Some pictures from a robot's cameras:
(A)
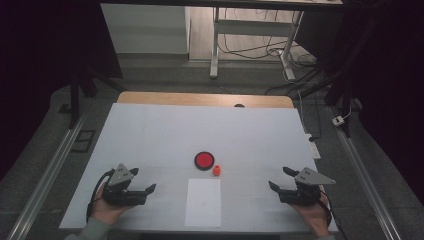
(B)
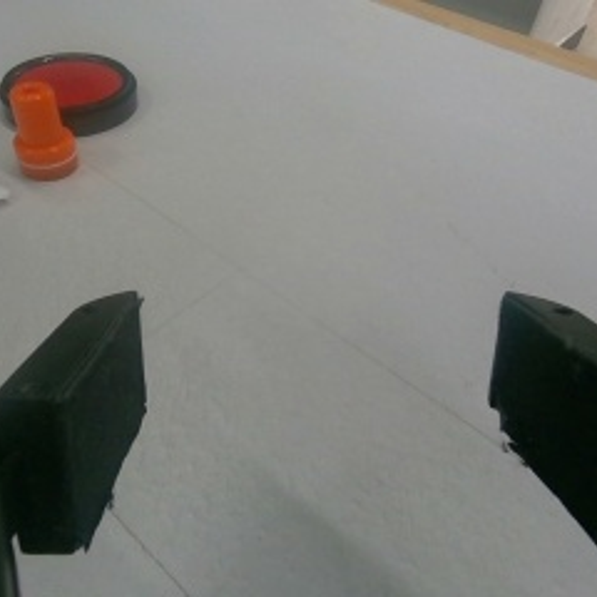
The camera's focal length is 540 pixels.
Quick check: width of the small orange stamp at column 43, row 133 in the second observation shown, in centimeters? 2.1
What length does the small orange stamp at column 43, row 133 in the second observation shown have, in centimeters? 4.1
